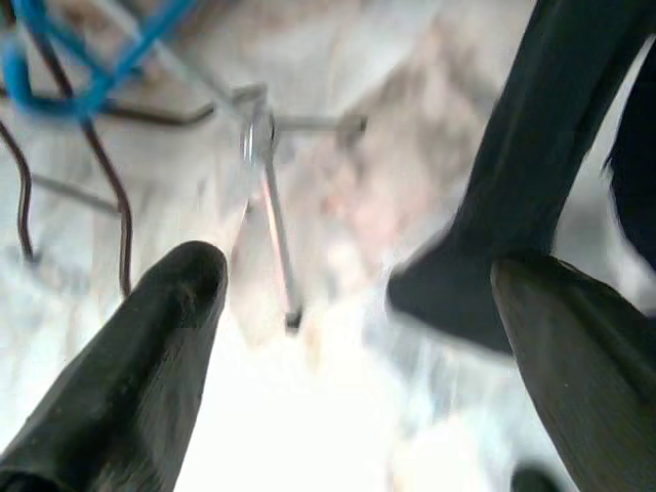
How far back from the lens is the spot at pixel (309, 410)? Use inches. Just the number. 28.3
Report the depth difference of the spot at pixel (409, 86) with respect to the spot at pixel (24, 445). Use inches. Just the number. 33.2
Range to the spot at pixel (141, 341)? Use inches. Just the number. 2.5
